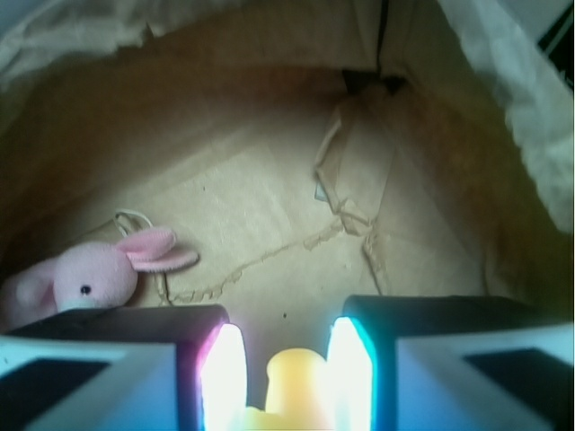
Looking at the spot at pixel column 95, row 65 and the spot at pixel column 393, row 141, the camera sits closer to the spot at pixel column 95, row 65.
The estimated distance from the spot at pixel column 147, row 120 to the spot at pixel column 21, row 96 is 0.061 metres.
The camera's distance to the spot at pixel column 21, row 96 comes out to 0.108 metres.
